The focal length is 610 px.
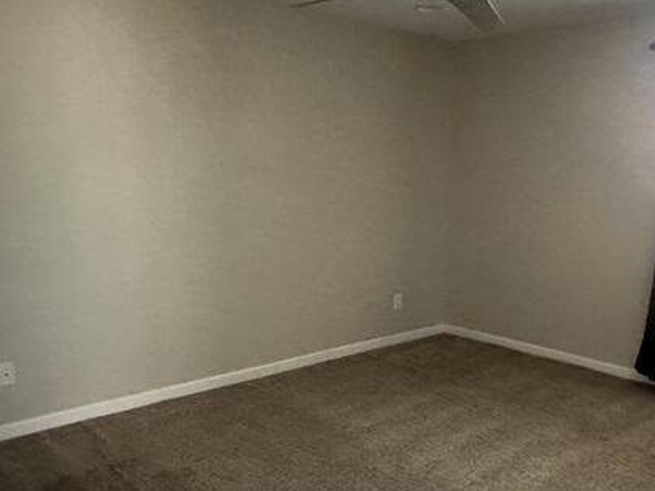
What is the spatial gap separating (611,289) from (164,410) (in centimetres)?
285

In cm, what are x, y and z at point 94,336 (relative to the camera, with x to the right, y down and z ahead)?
(-120, 48, 331)

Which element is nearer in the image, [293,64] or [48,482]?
[48,482]

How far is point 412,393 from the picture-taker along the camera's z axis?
3.63m

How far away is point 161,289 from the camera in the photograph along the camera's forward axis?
11.5 feet

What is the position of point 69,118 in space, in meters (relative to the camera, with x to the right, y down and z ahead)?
(-1.24, -0.61, 3.16)

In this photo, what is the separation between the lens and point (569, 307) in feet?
13.5

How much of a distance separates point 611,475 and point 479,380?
130 centimetres

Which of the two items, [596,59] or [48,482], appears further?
[596,59]

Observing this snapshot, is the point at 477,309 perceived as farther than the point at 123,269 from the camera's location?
Yes

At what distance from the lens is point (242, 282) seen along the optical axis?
150 inches

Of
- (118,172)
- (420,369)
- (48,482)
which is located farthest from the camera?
(420,369)

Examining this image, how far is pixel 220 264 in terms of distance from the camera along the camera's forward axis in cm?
371

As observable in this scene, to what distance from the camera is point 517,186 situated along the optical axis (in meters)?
4.39

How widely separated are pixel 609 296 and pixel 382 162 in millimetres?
1817

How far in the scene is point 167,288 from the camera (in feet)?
11.6

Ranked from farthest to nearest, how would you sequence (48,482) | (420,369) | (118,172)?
1. (420,369)
2. (118,172)
3. (48,482)

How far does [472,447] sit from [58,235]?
7.47ft

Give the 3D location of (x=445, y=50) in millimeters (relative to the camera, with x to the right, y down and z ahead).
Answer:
(914, -1493, 4722)

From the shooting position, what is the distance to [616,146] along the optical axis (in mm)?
3795

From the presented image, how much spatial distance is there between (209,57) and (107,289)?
4.55ft

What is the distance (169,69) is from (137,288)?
3.89ft

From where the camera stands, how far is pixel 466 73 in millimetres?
4697
